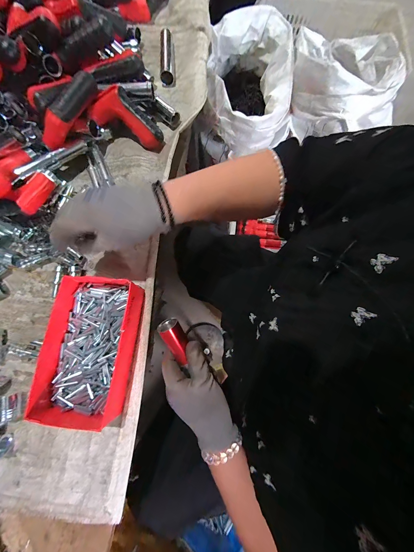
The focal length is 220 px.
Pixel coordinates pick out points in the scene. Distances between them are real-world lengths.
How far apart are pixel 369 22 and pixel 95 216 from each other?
5.337 feet

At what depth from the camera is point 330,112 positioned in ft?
2.064

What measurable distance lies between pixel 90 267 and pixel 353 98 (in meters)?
0.790

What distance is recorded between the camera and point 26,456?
0.315m

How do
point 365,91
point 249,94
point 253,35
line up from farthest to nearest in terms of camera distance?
point 249,94
point 253,35
point 365,91

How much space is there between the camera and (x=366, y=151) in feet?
0.806

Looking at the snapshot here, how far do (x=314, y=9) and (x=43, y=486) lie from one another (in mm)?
1862

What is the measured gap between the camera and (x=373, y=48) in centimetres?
69.3

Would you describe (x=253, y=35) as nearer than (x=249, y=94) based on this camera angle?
Yes

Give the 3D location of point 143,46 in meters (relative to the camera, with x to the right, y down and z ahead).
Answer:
(-0.143, -0.520, 0.498)

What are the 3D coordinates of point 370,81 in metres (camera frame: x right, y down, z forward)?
(0.545, -0.649, 0.734)

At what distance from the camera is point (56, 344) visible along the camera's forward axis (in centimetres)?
31.8

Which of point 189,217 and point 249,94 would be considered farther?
point 249,94

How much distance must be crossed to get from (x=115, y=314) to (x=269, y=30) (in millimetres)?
945

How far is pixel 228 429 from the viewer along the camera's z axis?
0.282 m

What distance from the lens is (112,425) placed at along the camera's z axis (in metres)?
0.320

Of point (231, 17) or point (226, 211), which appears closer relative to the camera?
point (226, 211)

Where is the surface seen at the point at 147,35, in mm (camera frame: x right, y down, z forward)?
(-135, -545, 500)

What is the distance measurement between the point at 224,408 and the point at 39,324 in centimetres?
31.4

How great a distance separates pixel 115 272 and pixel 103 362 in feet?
0.488

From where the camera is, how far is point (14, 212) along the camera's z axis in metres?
0.357

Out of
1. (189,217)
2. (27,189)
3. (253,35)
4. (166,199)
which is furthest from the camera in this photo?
(253,35)

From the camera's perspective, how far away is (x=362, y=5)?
94.1cm
